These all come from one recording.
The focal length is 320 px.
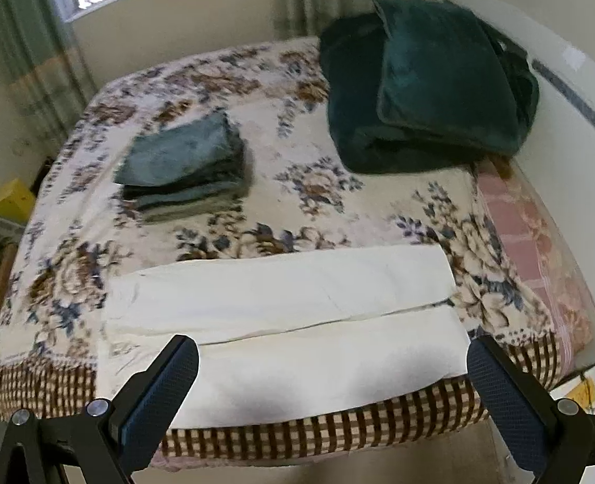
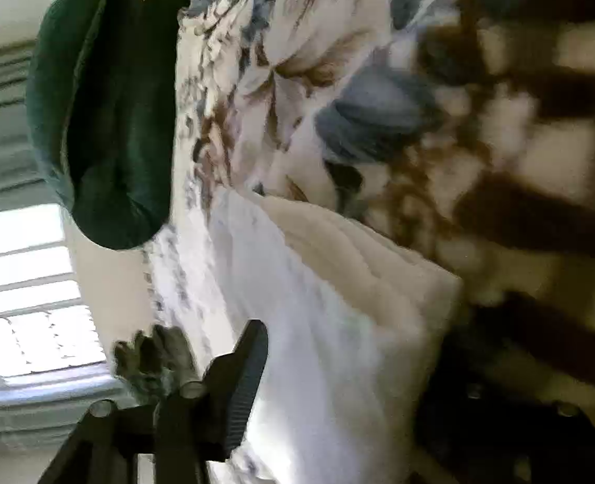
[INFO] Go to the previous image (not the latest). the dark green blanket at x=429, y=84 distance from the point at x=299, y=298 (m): 0.585
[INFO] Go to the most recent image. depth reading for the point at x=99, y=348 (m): 1.850
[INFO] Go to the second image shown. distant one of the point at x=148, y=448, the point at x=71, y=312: point at x=71, y=312
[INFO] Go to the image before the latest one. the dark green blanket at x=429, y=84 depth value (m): 0.650
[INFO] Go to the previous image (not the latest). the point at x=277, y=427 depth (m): 0.529
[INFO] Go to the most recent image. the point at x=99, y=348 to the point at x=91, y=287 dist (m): 0.484
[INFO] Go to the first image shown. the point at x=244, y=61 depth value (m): 1.323
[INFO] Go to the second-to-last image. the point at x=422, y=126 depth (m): 0.668
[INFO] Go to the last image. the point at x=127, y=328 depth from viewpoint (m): 1.912
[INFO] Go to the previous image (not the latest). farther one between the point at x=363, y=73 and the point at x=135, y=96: point at x=135, y=96
